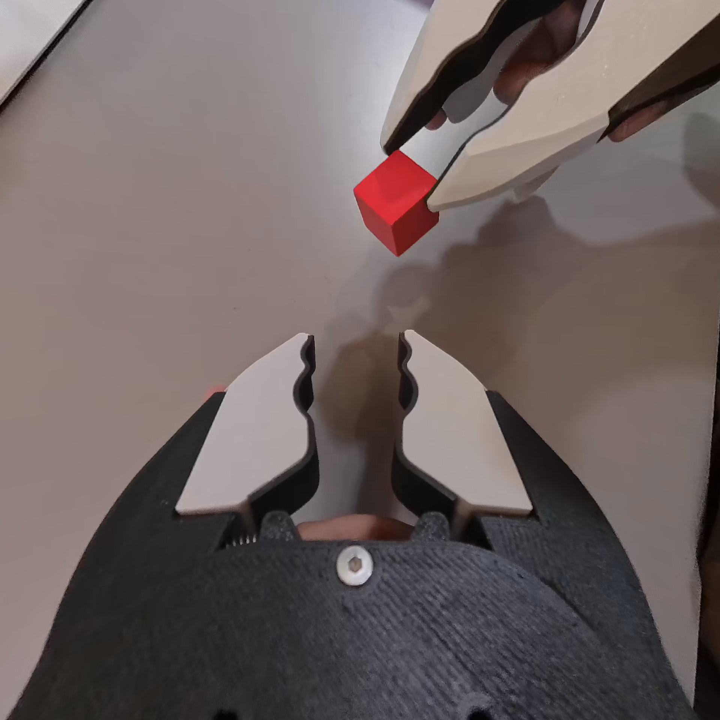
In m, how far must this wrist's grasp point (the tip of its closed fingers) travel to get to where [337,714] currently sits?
0.12

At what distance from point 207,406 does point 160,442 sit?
0.09 m

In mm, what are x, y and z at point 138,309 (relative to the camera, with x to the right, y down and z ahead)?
(-122, -28, 166)

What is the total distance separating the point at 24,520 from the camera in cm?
14.0

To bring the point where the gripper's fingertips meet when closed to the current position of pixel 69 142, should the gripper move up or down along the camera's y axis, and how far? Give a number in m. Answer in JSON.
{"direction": "up", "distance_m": 0.123}

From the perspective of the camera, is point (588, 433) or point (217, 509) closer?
point (217, 509)

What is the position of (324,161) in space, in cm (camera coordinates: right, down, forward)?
(-2.3, -13.1, 19.9)

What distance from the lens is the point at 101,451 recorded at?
0.490 ft

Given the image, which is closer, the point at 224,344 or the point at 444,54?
the point at 444,54

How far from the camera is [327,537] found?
5.91 inches

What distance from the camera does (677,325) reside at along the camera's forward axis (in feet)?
0.64

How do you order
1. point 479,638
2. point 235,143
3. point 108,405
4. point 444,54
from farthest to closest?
1. point 235,143
2. point 108,405
3. point 444,54
4. point 479,638

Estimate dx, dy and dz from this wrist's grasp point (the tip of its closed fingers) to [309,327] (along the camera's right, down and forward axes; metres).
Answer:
(-0.027, -0.009, 0.029)

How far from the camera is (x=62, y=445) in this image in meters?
0.15

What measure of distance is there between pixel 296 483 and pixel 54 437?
0.16 metres

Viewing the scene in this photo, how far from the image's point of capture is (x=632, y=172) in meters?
0.22

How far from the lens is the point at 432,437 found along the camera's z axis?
7.8 cm

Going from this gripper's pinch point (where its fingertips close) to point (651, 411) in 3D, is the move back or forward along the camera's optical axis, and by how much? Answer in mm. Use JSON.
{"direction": "forward", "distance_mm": 37}

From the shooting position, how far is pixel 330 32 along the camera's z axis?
224 mm

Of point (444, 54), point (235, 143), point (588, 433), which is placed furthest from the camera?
point (235, 143)

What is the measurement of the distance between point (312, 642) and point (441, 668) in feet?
0.06

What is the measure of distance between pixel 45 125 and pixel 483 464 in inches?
11.86

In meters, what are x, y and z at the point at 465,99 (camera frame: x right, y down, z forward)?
(0.048, -0.120, 0.139)

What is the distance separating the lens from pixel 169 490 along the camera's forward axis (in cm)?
6.5

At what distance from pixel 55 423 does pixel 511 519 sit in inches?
7.97

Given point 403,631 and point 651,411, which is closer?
point 403,631

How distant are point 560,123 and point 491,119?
0.17 meters
